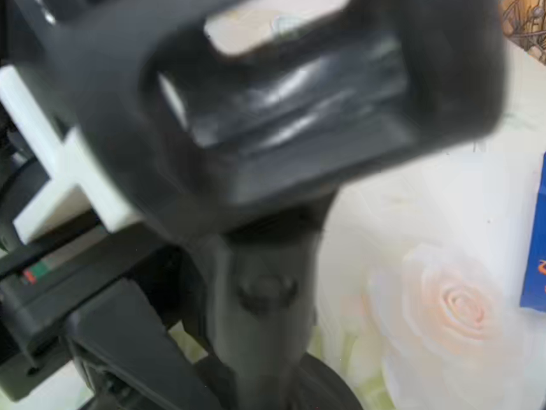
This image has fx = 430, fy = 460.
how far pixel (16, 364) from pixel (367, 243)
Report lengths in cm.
20.2 cm

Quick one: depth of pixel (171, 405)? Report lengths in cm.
13.4 cm

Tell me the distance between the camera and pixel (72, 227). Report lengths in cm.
14.6 cm

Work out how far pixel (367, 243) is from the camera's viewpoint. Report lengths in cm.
29.2 cm

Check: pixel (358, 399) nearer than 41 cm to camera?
yes

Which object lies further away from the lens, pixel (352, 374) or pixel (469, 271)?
pixel (469, 271)

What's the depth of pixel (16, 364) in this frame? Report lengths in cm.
15.7 cm

